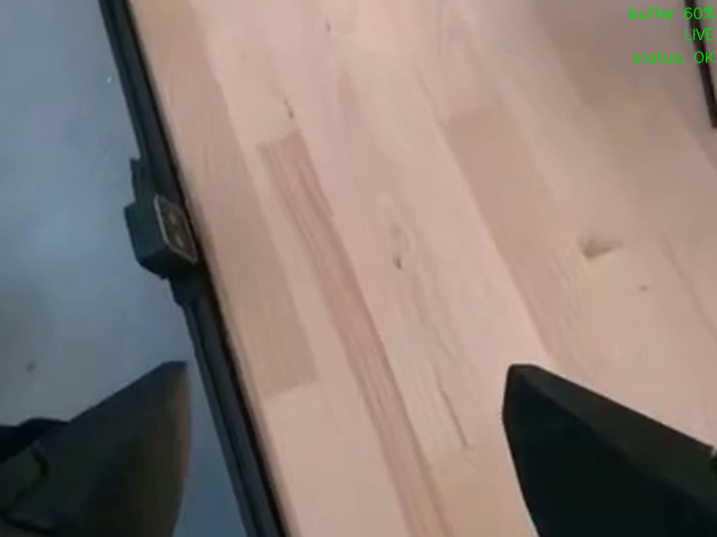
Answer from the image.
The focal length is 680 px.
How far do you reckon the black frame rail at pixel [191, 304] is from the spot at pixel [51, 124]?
About 133.3 centimeters, straight-line.
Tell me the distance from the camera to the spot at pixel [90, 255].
That's 147.0 centimeters.
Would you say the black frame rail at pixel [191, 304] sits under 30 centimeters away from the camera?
No.
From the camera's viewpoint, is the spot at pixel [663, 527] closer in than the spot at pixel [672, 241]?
Yes.
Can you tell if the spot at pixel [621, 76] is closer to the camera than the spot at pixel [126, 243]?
Yes.
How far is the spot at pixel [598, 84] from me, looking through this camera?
Looks like 47.8 centimeters.
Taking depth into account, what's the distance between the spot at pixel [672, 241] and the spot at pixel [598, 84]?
Estimated: 11.8 centimeters.
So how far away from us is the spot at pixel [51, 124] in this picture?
The camera is 159.2 centimeters from the spot at pixel [51, 124].
